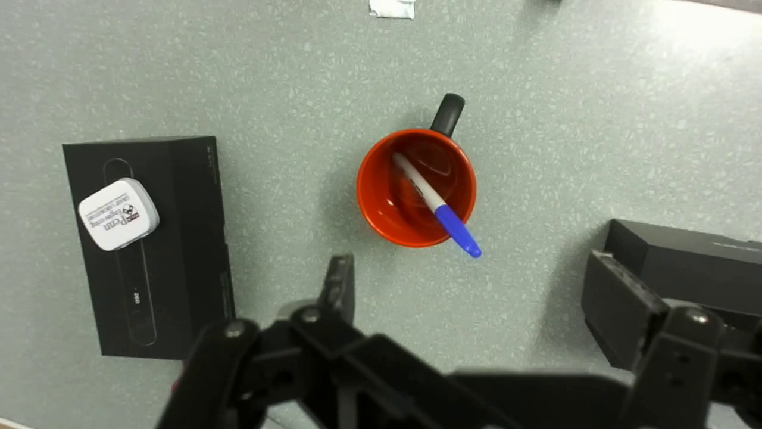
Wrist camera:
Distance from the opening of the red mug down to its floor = 80 mm
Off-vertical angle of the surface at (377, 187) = 8°
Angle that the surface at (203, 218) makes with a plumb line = 0°
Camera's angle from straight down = 16°
